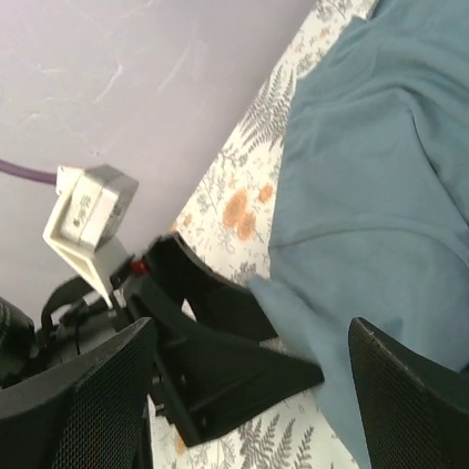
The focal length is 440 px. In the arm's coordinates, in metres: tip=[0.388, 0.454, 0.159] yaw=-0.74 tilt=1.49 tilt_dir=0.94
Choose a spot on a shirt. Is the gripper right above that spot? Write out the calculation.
Shirt: pixel (432, 144)
Where the gripper would land: (461, 396)
Offset right in the image ≈ 0.025 m (as if seen from straight overhead; perspective puts the point's pixel left of the landing spot)
Offset up in the image ≈ 0.156 m
Image right, in the arm's axes = (cos(yaw), sin(yaw)) = (cos(-0.74), sin(-0.74)) = (0.738, -0.674)
Image up, in the arm's axes = (-sin(yaw), cos(yaw)) = (0.674, 0.738)
Move = offset right × image right + offset up × image up = 0.025 × (0.738, -0.674) + 0.156 × (0.674, 0.738) = (0.124, 0.098) m
New position = tip + move = (0.388, 0.454) + (0.124, 0.098) = (0.512, 0.552) m
Distance to move = √(0.124² + 0.098²) = 0.158 m
Lined up (within 0.02 m)? 0.158 ≥ 0.02, so no
